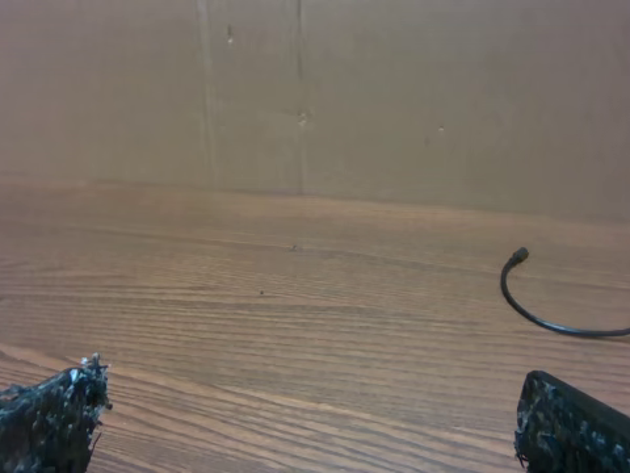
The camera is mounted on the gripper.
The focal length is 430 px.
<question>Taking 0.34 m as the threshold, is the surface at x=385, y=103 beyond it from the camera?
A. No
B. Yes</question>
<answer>B</answer>
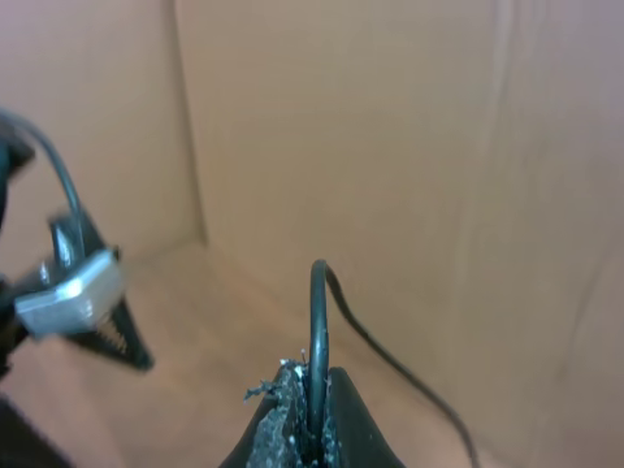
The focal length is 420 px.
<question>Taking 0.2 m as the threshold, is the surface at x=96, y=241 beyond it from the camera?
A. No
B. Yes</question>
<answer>B</answer>
